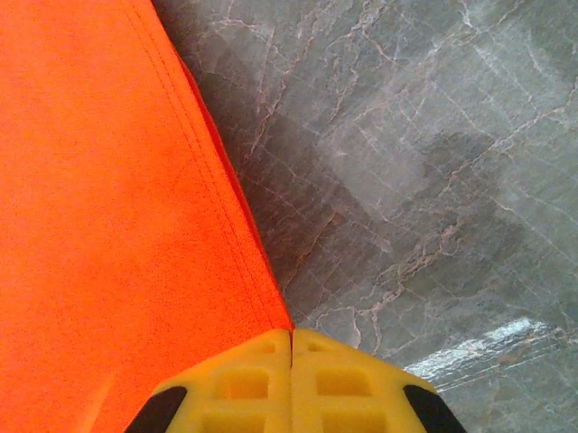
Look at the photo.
Tell me: pixel (x=438, y=72) or pixel (x=139, y=120), which is nearer the camera?
=> Between pixel (x=438, y=72) and pixel (x=139, y=120), the one closer to the camera is pixel (x=438, y=72).
Estimate the distance that separates pixel (x=546, y=62) and pixel (x=139, y=120).
=> The direct distance between pixel (x=546, y=62) and pixel (x=139, y=120) works out to 0.165 m.
Give me the range from the camera to pixel (x=148, y=319).
=> The camera sees pixel (x=148, y=319) at a depth of 0.187 m.
Could you estimate how far pixel (x=546, y=62) is from the camera?
=> Pixel (x=546, y=62) is at a depth of 0.113 m.
Camera distance of pixel (x=452, y=149)?
=> The estimated depth of pixel (x=452, y=149) from the camera is 0.127 m.
depth of pixel (x=561, y=85)
=> From the lens, pixel (x=561, y=85) is about 0.112 m away.
How far is pixel (x=225, y=85) from me, looking through this camera?
=> Pixel (x=225, y=85) is at a depth of 0.162 m.
What is the distance between pixel (x=438, y=72) and pixel (x=225, y=85), measured point to point?
=> Measured in 3D, the distance from pixel (x=438, y=72) to pixel (x=225, y=85) is 0.091 m.
